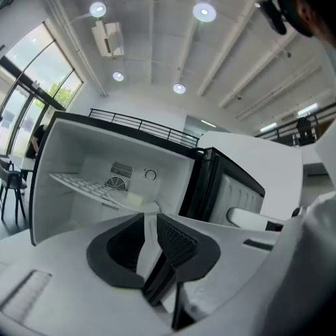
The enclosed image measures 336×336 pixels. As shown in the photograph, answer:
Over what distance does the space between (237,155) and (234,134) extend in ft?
2.340

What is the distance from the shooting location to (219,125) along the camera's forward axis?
486.4cm

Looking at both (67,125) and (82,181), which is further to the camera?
(82,181)

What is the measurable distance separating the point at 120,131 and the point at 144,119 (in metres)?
4.691

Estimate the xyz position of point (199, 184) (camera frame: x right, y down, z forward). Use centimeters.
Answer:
(5.8, 2.9, 17.7)

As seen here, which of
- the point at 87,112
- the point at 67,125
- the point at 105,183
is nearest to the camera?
the point at 67,125

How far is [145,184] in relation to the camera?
386 mm

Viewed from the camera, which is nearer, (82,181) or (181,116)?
(82,181)

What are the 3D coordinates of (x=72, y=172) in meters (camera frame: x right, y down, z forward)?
(-0.347, 0.018, 0.265)

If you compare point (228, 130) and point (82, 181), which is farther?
point (228, 130)

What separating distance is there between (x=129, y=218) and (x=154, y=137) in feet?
0.523

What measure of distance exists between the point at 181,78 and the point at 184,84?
33.9cm

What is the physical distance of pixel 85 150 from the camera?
0.307m

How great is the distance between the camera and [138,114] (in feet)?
13.629

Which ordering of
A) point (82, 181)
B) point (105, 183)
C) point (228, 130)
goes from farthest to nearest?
point (228, 130)
point (105, 183)
point (82, 181)

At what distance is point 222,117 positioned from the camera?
4.856 metres

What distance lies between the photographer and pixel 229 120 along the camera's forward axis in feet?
16.197

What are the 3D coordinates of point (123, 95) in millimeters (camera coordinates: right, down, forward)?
(-2101, -3644, 3929)

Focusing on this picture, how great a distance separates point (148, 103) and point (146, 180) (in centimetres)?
502.7

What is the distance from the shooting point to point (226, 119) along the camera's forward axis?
4.908 metres

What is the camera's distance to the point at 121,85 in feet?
12.564

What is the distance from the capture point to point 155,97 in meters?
4.220

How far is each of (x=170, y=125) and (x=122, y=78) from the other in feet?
10.040
